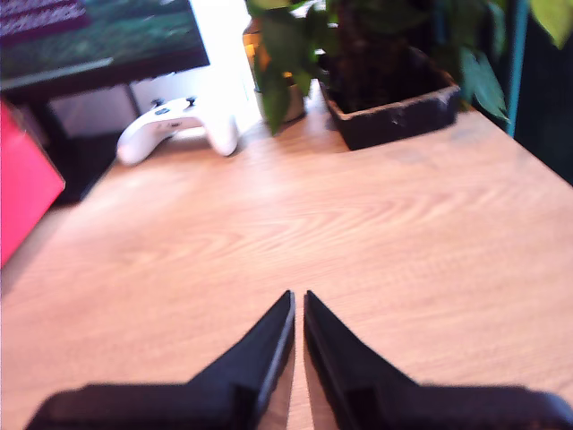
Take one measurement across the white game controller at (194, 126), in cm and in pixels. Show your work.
Real size ≈ 14.6 cm
Endpoints: (121, 134), (235, 123)
Size in the image = sqrt((235 - 121)^2 + (134 - 123)^2) = 115 px
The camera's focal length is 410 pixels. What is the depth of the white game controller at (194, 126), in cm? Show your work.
Distance from the camera = focal length * real size / size in the image = 410 * 14.6 / 115 = 52.1 cm
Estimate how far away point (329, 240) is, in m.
0.328
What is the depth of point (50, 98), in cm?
42.6
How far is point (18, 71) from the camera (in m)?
0.409
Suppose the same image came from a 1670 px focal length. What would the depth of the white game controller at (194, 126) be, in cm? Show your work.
Distance from the camera = focal length * real size / size in the image = 1670 * 14.6 / 115 = 212.0 cm
